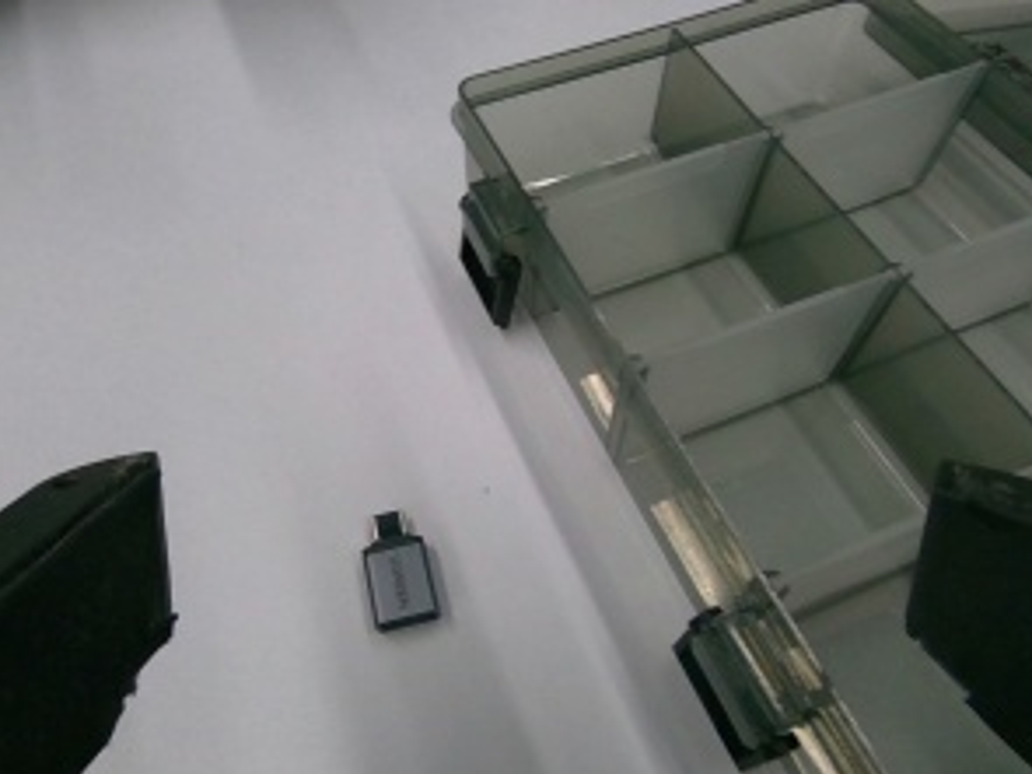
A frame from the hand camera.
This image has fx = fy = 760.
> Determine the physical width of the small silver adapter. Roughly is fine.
15 millimeters
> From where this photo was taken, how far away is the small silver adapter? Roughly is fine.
168 millimeters
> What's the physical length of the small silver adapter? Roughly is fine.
27 millimeters
